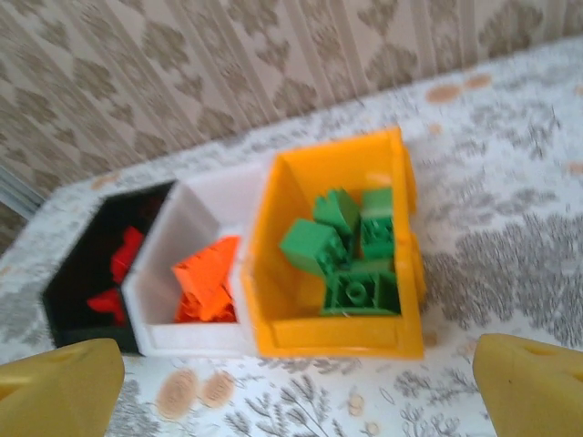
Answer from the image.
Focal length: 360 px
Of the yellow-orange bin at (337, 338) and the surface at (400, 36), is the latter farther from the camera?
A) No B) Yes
B) Yes
